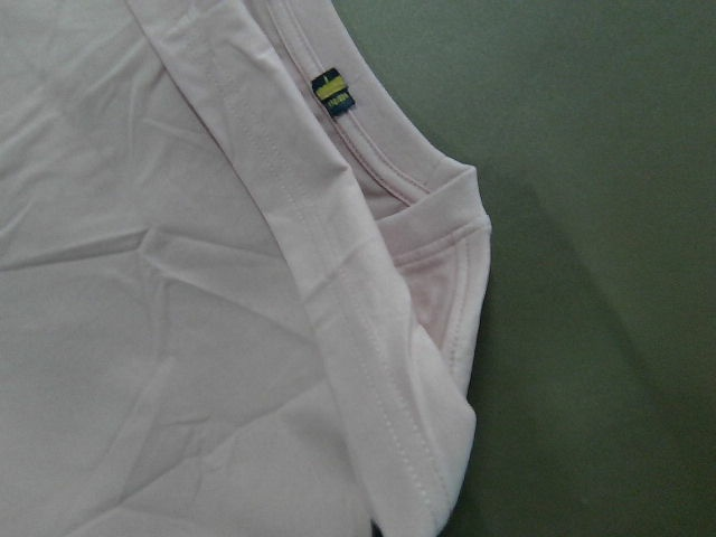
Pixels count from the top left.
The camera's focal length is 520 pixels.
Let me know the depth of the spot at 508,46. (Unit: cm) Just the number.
19.7
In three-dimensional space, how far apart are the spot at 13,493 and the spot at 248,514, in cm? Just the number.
10.7
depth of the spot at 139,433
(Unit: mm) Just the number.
215
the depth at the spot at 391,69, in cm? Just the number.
20.2
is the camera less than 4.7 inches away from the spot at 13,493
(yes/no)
No.
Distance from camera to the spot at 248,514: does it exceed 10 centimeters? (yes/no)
Yes.
